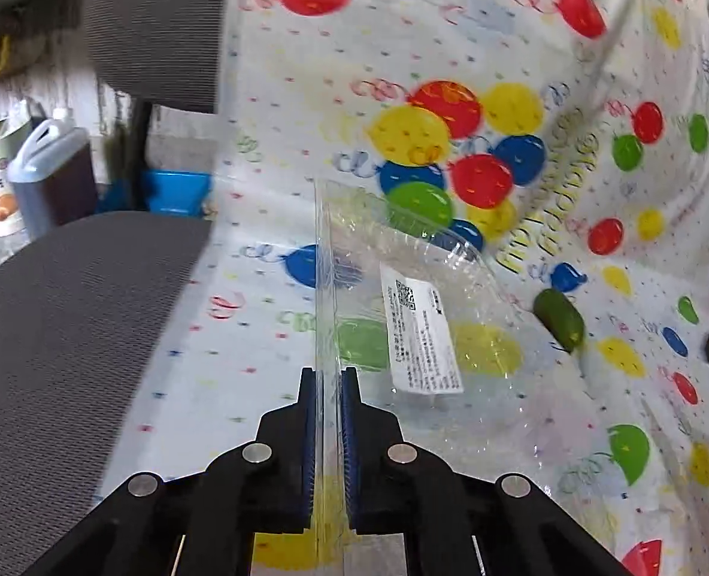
distance from the blue tub at column 177, row 190 to the surface at column 271, row 402 is roughly 0.766 meters
In this image, the blue tub at column 177, row 190 is behind the balloon-print chair cover at column 623, row 181 by roughly 0.502 meters.
The distance from the camera to the dark jug at column 51, row 175 exceeds that to the surface at column 271, row 402 by 0.323 meters.
The 3D distance between the dark jug at column 51, row 175 and the surface at column 476, row 442 comes to 0.742 meters.
